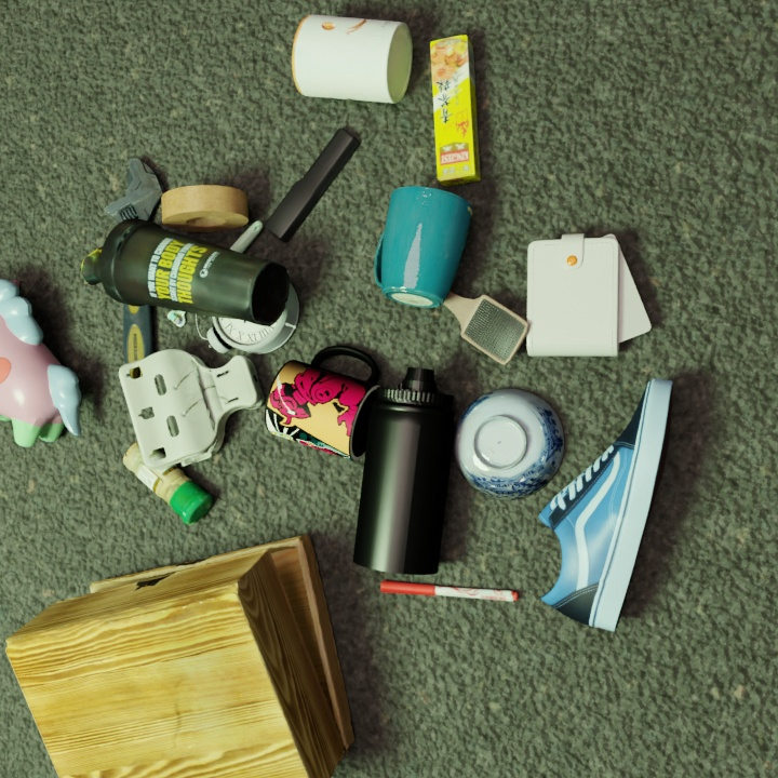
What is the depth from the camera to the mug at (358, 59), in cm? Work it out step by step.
Edge pixels: (290, 58), (412, 58)
Real size across the view ≈ 12.7 cm
Size in the image = 412 - 290 = 122 px
Focal length ≈ 990 px
Distance from the camera = focal length * real size / size in the image = 990 * 12.7 / 122 = 103.1 cm
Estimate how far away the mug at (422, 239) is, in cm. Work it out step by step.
Edge pixels: (436, 188), (405, 304)
Real size across the view ≈ 12.2 cm
Size in the image = sqrt((436 - 405)^2 + (304 - 188)^2) = 120 px
Distance from the camera = focal length * real size / size in the image = 990 * 12.2 / 120 = 100.7 cm
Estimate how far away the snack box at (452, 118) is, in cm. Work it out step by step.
Edge pixels: (450, 36), (458, 184)
Real size across the view ≈ 15.3 cm
Size in the image = sqrt((458 - 450)^2 + (184 - 36)^2) = 148 px
Distance from the camera = focal length * real size / size in the image = 990 * 15.3 / 148 = 102.3 cm
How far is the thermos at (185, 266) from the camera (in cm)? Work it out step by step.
Edge pixels: (89, 253), (280, 314)
Real size across the view ≈ 21.3 cm
Size in the image = sqrt((280 - 89)^2 + (314 - 253)^2) = 201 px
Distance from the camera = focal length * real size / size in the image = 990 * 21.3 / 201 = 104.9 cm
